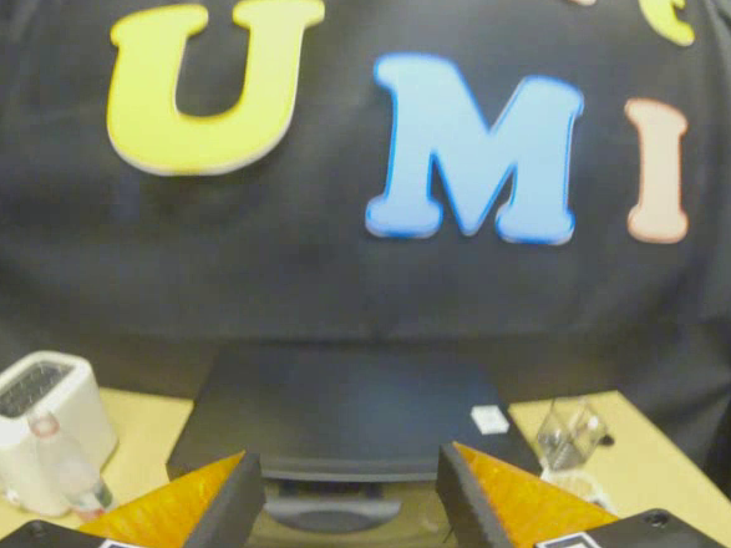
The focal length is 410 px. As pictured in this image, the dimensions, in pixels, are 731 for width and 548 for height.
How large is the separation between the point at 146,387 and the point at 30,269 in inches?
14.47

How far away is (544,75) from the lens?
58.9 cm

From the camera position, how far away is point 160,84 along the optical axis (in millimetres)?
518

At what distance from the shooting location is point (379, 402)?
0.401 meters

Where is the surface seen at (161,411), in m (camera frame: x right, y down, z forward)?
(-0.369, 0.285, 0.615)

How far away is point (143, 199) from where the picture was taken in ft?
1.862

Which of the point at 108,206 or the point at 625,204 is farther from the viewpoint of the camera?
the point at 625,204

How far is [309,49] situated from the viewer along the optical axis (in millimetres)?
543

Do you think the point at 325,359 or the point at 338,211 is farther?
the point at 338,211

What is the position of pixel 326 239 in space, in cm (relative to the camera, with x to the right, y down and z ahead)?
(-6.1, -6.2, 62.9)

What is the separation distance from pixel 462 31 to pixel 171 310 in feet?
2.502

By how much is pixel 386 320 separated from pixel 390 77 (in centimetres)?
46.3

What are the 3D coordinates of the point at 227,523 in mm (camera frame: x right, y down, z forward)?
(-41, 88, 95)

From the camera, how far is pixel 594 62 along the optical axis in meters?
0.587

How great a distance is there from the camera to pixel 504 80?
589 mm

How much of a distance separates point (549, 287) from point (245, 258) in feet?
1.805

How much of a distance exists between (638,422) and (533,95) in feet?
2.397

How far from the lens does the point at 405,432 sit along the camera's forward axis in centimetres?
35.1

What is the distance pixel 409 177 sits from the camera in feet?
2.009

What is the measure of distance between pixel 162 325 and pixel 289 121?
18.08 inches
